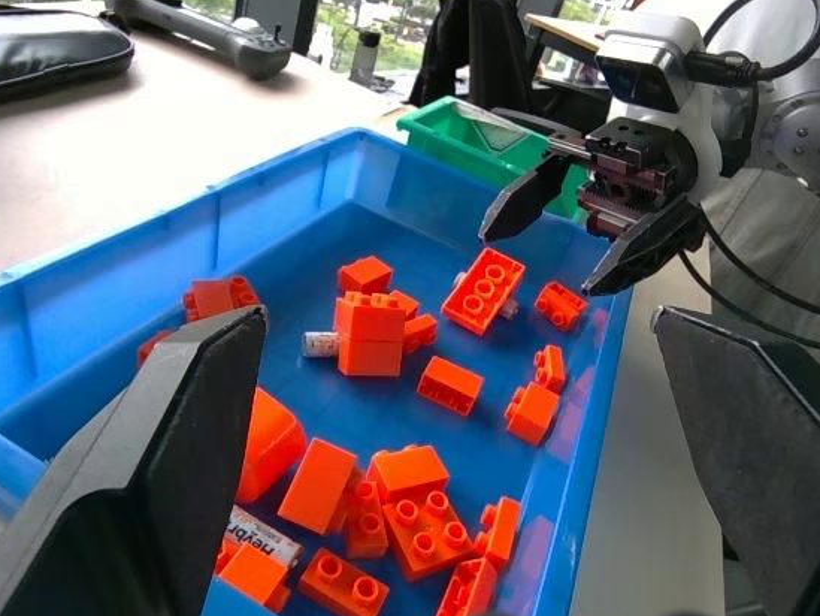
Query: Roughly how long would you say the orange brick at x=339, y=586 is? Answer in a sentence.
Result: I make the orange brick at x=339, y=586 about 29 mm.
